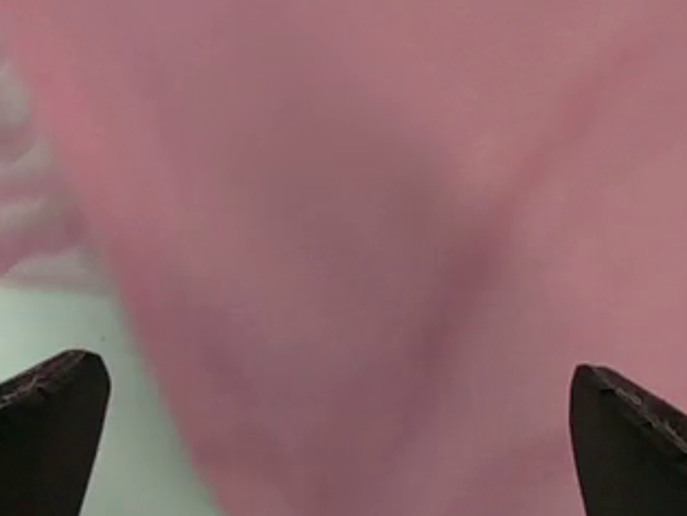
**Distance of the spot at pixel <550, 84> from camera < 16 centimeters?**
No

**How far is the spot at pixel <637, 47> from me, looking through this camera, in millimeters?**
283 millimeters

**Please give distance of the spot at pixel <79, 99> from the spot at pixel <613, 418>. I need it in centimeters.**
20.8 centimeters

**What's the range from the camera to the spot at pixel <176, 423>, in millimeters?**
294 millimeters

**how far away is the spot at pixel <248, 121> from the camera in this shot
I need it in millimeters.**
277 millimeters

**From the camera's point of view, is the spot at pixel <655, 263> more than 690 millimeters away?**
No

